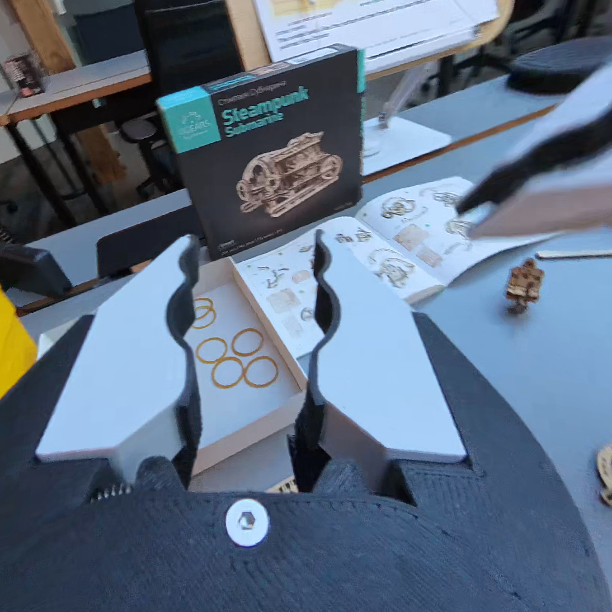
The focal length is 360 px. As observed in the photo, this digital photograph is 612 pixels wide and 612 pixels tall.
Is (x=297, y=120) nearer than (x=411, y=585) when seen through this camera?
No

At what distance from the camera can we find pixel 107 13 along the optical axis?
1.616 meters

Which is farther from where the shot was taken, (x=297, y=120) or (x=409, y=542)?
(x=297, y=120)

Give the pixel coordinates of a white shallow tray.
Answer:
(247, 413)

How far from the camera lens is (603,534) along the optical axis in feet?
0.704

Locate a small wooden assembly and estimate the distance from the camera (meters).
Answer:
(524,284), 0.310 meters

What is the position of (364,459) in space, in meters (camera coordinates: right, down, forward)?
(0.009, 0.027, 0.070)

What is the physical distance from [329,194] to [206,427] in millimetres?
280

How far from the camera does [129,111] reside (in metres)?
1.335

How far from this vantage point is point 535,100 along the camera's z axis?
0.601 m

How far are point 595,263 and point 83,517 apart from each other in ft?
1.322

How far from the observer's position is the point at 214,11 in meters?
0.889

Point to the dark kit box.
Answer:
[270, 155]

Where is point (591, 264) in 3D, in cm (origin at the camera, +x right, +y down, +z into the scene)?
(23.5, -3.9, 34.2)

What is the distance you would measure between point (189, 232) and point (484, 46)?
10.238ft

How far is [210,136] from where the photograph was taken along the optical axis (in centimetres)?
30.3

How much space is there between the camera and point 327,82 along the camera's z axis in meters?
0.326

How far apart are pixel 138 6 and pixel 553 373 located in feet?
3.685

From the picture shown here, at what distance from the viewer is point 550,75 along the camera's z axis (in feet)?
1.931

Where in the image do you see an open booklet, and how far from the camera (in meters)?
(388, 258), 0.358 meters

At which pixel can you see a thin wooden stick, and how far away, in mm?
(585, 253), 347 mm
